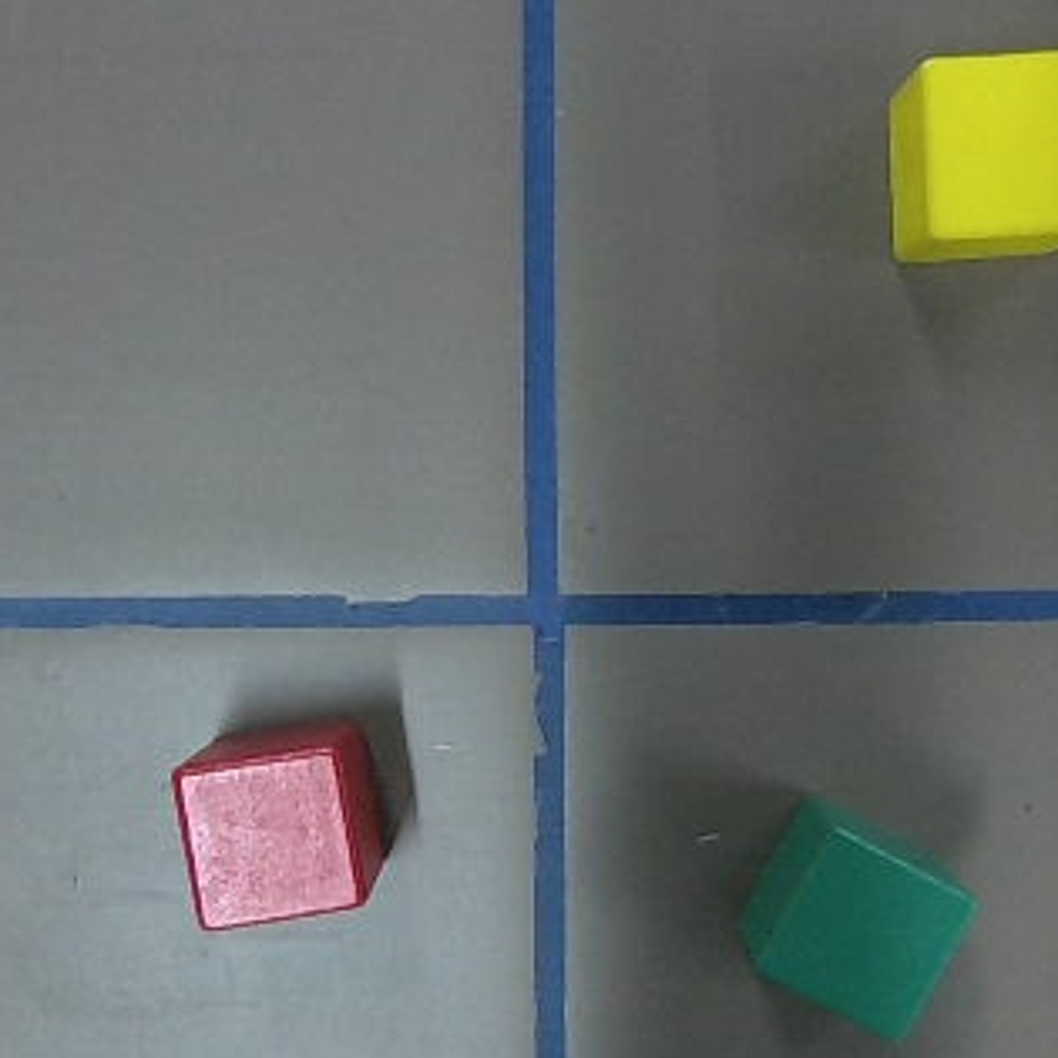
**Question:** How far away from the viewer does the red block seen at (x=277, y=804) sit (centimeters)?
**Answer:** approx. 45.0 cm

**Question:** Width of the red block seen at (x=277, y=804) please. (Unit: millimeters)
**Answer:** approx. 58 mm

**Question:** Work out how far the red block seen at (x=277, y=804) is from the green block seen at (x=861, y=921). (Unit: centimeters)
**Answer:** approx. 17.2 cm

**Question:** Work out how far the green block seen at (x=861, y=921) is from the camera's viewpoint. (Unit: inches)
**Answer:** approx. 17.8 in

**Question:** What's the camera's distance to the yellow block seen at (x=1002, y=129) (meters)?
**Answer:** approx. 0.428 m

